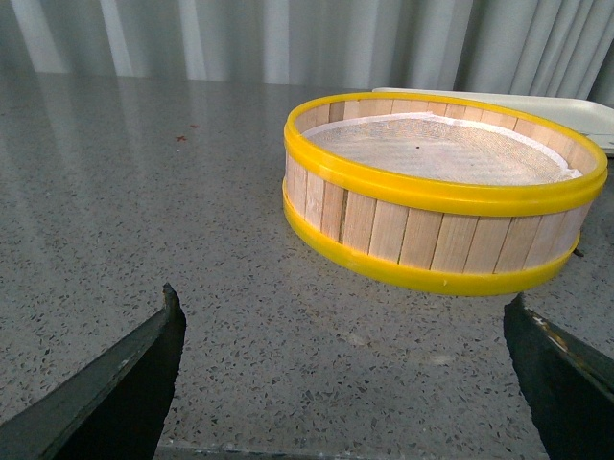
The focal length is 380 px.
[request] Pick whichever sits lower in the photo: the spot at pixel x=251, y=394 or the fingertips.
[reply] In the photo, the spot at pixel x=251, y=394 appears lower than the fingertips.
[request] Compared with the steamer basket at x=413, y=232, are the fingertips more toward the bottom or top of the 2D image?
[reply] The fingertips are closer to the bottom edge than the steamer basket at x=413, y=232.
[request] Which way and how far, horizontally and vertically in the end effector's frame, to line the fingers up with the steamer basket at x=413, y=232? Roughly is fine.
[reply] To center the steamer basket at x=413, y=232 on the tool axis, the gripper moves 5 centimeters right and 3 centimeters down.
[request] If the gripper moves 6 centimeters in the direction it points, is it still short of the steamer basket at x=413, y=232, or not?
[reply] Yes
